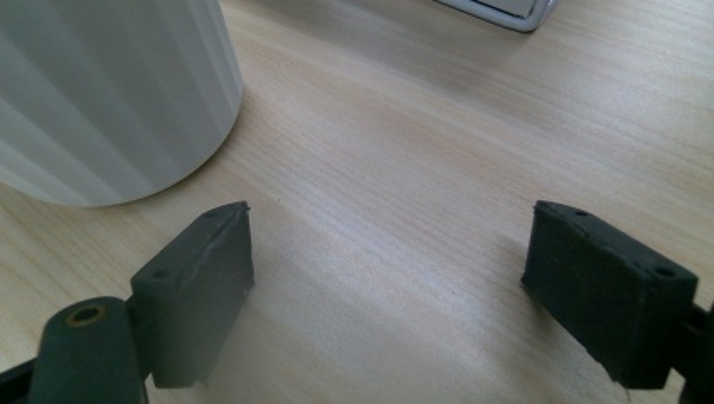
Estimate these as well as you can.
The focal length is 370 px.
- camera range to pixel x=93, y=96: 7.6 centimeters
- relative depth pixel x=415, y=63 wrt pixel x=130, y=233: 3.4 centimeters
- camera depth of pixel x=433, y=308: 9.7 centimeters
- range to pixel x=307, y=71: 14.2 centimeters
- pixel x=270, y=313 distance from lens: 9.7 centimeters
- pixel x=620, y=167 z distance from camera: 11.8 centimeters
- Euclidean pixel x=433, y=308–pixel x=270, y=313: 4.3 centimeters
